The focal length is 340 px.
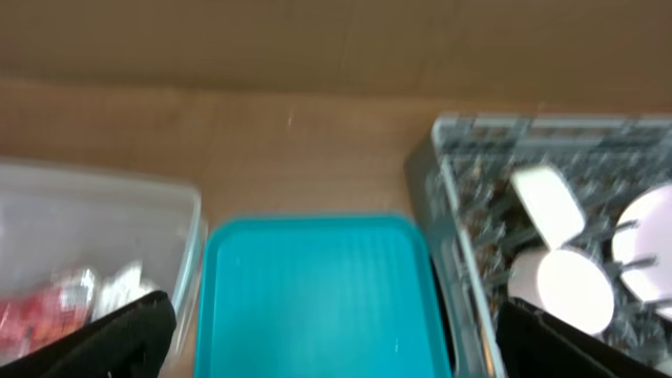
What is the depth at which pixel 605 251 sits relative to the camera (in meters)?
0.523

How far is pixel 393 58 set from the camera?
21.30 inches

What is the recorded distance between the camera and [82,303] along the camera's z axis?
14.21 inches

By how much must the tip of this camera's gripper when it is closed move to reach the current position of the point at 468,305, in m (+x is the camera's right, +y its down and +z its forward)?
(0.157, 0.104, 0.309)

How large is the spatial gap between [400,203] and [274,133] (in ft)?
0.753

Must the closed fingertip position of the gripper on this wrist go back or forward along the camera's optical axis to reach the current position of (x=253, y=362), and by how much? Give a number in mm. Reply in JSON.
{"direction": "forward", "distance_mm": 309}

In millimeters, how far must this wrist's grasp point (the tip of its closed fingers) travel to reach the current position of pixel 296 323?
365

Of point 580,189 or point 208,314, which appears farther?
point 580,189

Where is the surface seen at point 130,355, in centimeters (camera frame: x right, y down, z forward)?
(-4.8, 3.8, 7.8)

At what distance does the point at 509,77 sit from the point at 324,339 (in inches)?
20.81

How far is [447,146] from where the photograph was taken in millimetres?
512

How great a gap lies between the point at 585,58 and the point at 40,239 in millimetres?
854

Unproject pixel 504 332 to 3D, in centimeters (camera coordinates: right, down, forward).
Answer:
(4.5, 3.9, 9.2)

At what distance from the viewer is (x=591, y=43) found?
54.2cm

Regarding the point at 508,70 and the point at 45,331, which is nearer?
the point at 45,331

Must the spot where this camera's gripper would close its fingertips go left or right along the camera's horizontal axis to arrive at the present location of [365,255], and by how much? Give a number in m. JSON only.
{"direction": "right", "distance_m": 0.041}

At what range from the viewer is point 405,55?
0.539 metres

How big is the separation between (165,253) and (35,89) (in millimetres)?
349

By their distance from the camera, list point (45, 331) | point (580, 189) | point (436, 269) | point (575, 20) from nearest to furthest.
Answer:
point (45, 331) → point (436, 269) → point (575, 20) → point (580, 189)

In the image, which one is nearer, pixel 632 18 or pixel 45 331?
pixel 45 331

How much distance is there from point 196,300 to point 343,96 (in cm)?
40.3

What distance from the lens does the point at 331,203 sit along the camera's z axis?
1.685 ft

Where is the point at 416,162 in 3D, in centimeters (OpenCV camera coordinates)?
(12.0, -4.2, 52.3)

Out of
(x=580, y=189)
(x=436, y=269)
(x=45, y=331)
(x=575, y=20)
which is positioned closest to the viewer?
(x=45, y=331)

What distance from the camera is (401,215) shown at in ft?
1.715

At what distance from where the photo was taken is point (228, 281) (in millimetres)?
440

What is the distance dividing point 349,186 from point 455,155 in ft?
0.568
